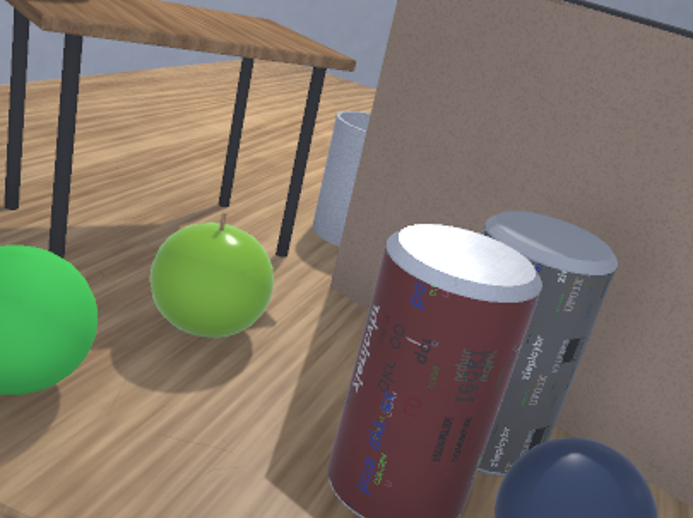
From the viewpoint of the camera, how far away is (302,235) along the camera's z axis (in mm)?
620

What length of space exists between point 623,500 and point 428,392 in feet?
0.277

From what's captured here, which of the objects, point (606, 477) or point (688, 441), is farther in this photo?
point (688, 441)

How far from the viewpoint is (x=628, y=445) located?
0.406m

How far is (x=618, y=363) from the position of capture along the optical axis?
404mm

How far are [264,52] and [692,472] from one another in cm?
34.6

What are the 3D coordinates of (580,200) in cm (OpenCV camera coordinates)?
(12.7, -3.2, 40.5)

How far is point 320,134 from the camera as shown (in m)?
0.930

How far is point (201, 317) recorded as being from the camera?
1.365 feet

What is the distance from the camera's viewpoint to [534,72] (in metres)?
0.413

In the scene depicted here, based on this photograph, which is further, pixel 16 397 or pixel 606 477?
pixel 16 397

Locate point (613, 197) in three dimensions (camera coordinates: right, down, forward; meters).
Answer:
(0.140, -0.033, 0.393)

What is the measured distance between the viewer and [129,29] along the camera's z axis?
431 mm

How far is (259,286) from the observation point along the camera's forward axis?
42.5 centimetres

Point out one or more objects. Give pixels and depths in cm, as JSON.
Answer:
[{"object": "can", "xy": [430, 375], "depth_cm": 29.4}, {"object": "ball", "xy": [12, 320], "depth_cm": 32.8}]

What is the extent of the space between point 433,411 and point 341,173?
32.6 centimetres

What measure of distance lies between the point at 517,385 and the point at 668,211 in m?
0.119
